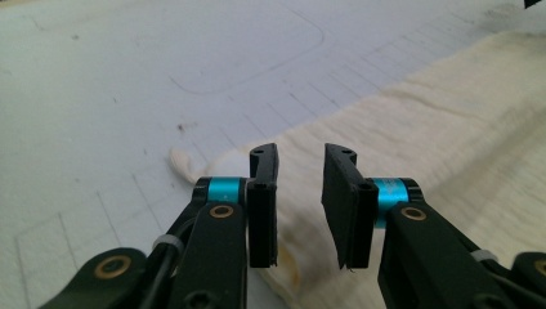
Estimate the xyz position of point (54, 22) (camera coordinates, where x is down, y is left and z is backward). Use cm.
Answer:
(-12.4, 20.5, -26.0)

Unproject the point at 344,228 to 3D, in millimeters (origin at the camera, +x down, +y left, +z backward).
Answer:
(22, -21, -81)

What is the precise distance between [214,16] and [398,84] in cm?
18.5

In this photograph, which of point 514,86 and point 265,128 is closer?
point 265,128

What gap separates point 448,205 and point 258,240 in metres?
0.127

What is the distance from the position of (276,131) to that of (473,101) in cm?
15.3

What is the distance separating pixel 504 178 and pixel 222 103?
185mm

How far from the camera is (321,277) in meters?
0.130

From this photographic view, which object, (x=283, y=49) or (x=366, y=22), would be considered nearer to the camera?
(x=283, y=49)

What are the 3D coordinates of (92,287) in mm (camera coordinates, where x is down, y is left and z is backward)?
(24, 32, -49)

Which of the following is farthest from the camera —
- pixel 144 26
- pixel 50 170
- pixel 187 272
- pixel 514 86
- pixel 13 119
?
pixel 144 26

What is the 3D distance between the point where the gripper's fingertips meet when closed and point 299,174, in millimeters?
51

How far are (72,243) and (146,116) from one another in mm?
89

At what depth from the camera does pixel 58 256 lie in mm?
132

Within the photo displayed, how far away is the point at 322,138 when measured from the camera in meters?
0.181

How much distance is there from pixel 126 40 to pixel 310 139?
189 millimetres

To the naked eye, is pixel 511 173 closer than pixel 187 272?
No

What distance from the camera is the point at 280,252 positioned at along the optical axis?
0.136 meters

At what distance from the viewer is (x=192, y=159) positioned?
0.169 meters

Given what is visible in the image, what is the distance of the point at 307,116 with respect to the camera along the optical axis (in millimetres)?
193

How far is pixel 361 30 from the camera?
0.265 m

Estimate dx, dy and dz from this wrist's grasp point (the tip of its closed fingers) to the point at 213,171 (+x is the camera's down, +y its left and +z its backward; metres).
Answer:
(0.003, 0.045, -0.050)

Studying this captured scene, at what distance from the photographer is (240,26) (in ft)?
0.863

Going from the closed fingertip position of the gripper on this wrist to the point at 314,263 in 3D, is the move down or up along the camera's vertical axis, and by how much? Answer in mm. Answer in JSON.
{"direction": "down", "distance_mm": 45}

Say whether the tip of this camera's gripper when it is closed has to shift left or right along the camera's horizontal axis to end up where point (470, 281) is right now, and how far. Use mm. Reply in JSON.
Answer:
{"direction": "right", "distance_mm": 25}

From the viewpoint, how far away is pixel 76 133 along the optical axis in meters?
0.179

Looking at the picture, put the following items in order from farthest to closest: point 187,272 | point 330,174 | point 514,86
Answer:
point 514,86 → point 330,174 → point 187,272
